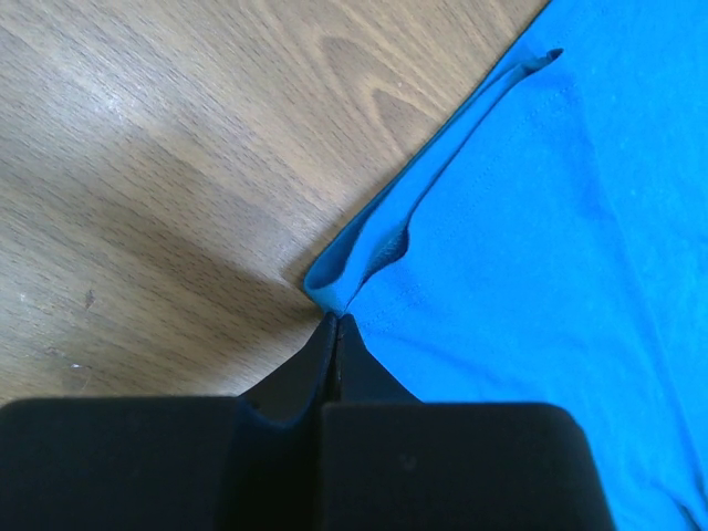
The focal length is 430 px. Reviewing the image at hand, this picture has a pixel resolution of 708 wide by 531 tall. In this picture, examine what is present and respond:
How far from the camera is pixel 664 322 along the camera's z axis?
255 millimetres

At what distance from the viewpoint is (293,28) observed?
0.133 metres

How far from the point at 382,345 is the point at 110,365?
9.2cm

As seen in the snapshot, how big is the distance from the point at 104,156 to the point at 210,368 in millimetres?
72

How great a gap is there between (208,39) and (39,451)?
0.124m

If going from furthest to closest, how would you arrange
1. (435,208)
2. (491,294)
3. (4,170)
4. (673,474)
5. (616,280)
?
(673,474)
(616,280)
(491,294)
(435,208)
(4,170)

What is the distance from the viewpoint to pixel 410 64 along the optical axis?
0.152 meters

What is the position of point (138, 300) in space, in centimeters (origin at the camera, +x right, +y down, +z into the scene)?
(-6.6, 0.9, 12.9)

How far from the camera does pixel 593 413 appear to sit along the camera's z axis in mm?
241

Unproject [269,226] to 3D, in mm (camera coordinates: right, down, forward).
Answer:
(-29, -15, 142)

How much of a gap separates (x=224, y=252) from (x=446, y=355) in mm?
101

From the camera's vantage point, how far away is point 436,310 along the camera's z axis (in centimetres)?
17.6

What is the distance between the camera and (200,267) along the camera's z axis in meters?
0.135

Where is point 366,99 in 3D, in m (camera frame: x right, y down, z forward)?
(0.003, -0.059, 0.148)

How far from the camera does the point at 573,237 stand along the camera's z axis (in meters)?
0.203

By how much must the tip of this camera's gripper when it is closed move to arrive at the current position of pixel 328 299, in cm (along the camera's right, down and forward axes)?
(-0.4, -0.9, 0.1)

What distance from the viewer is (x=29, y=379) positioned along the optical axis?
12.1 centimetres

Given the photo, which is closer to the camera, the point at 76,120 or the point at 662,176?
the point at 76,120

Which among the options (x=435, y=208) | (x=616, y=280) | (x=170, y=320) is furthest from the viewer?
(x=616, y=280)

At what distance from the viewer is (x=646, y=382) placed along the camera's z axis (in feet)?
0.845

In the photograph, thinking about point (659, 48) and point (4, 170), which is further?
point (659, 48)

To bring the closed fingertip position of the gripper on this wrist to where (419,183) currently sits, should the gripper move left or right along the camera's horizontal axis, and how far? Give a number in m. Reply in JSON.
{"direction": "right", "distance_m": 0.030}

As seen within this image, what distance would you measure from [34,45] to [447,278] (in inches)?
5.84

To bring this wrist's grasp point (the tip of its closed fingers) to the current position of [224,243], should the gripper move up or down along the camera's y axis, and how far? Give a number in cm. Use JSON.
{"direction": "up", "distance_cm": 2.7}

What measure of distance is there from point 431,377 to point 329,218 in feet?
0.267

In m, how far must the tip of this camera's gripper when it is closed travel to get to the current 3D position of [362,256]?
0.026

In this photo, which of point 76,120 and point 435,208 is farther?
point 435,208
